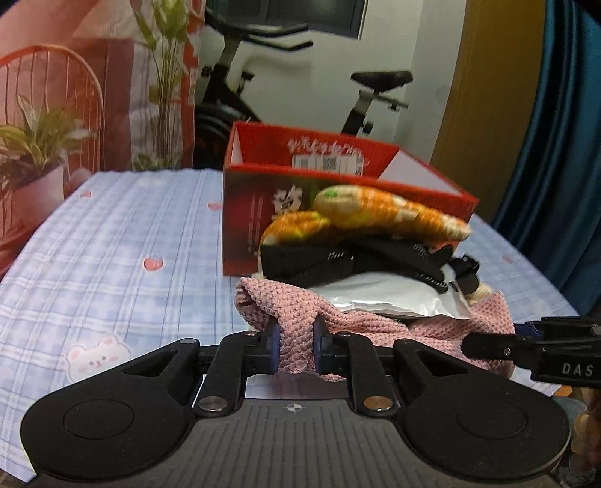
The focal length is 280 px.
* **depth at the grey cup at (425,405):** Not in this picture
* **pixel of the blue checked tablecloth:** (113,244)
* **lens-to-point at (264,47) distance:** 42.1 inches
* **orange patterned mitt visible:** Yes
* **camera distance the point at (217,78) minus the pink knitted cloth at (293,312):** 31.2 inches
